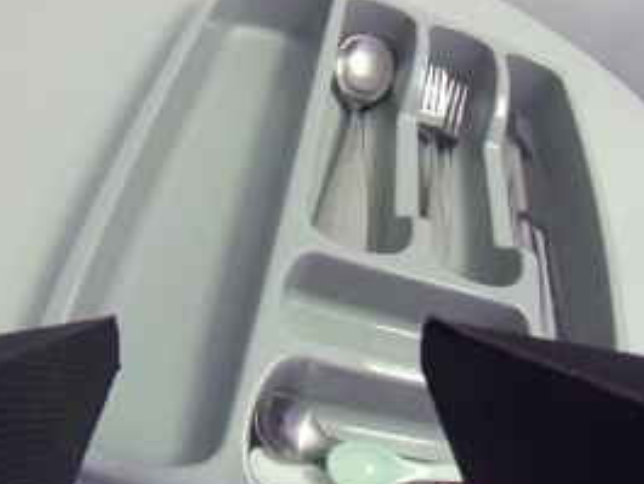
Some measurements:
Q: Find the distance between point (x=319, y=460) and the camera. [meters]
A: 0.229 meters.
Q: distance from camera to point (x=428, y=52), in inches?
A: 14.5 inches.
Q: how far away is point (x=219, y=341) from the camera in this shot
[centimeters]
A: 25.7 centimeters.
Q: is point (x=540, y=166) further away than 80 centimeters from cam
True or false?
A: False.
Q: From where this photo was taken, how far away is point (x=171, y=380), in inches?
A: 9.4 inches.
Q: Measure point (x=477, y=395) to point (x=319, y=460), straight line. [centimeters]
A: 16.0 centimeters.
